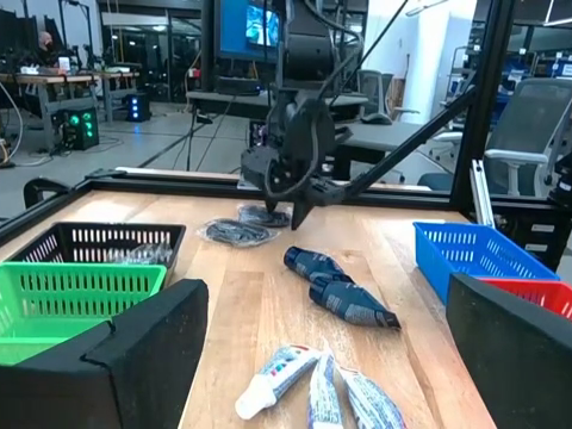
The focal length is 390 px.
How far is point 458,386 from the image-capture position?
0.317 meters

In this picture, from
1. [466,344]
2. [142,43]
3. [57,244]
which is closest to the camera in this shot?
[466,344]

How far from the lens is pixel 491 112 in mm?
683

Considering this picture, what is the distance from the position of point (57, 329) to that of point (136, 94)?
13.963ft

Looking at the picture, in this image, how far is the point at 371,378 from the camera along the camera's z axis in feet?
1.056

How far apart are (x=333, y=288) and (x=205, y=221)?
293mm

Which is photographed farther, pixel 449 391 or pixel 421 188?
pixel 421 188

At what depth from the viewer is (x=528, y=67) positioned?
3.774 m

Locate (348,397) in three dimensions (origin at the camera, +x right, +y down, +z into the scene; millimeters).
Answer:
(47, 137, 285)

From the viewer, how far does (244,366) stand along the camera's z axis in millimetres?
329

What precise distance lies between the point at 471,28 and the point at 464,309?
4.188 metres

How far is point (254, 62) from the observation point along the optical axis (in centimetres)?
124.8

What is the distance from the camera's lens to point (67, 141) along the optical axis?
11.656ft

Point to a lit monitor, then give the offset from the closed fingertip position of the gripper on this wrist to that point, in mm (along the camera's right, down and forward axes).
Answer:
[252,28], offset (-117, -600, 1094)

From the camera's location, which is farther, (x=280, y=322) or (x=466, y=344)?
(x=280, y=322)

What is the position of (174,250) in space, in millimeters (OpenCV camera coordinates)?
(-119, 39, 415)

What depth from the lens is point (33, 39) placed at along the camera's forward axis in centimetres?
340.2

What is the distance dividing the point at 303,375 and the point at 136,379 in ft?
0.910
